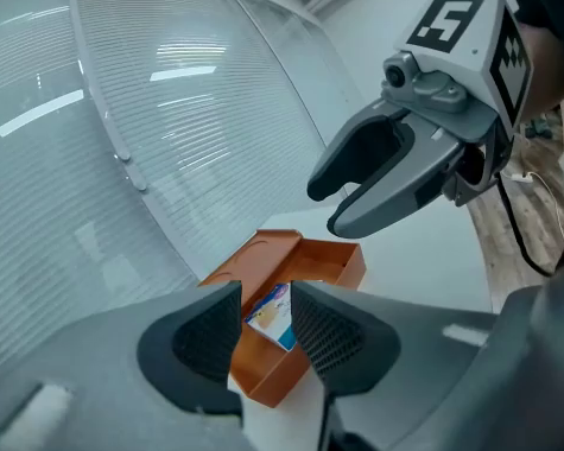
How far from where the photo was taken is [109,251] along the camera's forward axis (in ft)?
1.06

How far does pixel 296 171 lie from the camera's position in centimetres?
89.3

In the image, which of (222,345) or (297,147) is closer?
(222,345)

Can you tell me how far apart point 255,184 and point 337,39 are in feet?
10.41

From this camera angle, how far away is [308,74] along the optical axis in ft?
3.77

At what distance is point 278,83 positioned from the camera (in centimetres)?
87.5

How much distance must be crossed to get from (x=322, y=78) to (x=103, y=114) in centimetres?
172.2

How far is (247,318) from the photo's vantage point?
0.27 m

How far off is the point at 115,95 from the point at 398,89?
0.68 m

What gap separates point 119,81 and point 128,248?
521mm

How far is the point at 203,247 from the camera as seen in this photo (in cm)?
51.5

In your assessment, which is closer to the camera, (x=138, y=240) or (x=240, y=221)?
(x=138, y=240)

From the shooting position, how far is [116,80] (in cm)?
29.9

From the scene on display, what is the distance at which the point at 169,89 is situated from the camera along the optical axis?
0.43 meters

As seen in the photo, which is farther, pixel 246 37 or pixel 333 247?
pixel 246 37

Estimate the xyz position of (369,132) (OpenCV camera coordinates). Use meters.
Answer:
(0.082, -0.082, 0.141)

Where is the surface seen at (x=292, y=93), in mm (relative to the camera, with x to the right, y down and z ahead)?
(88, -853, 971)

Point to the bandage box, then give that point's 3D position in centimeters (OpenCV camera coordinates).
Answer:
(273, 316), at (-0.9, 12.0, 22.7)
